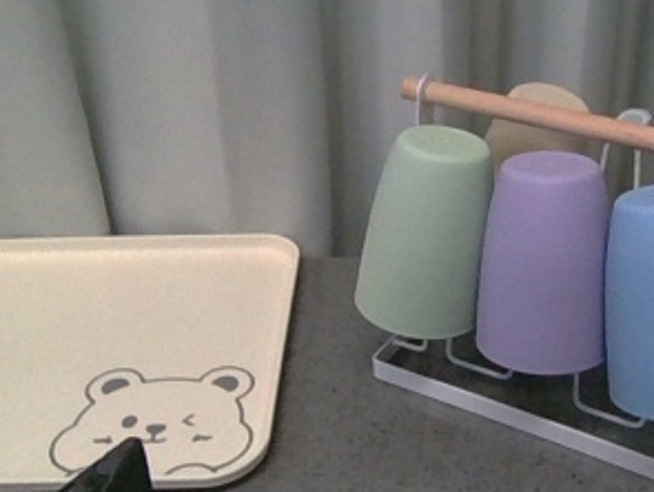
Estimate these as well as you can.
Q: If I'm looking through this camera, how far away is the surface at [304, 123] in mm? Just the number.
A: 683
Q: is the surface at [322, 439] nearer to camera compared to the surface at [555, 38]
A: Yes.
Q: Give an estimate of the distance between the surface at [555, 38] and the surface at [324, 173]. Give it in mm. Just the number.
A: 206
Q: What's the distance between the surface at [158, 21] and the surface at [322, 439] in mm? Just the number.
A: 322
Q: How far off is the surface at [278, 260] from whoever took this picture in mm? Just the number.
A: 706
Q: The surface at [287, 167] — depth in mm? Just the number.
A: 698
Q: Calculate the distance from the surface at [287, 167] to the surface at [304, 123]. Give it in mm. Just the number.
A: 39
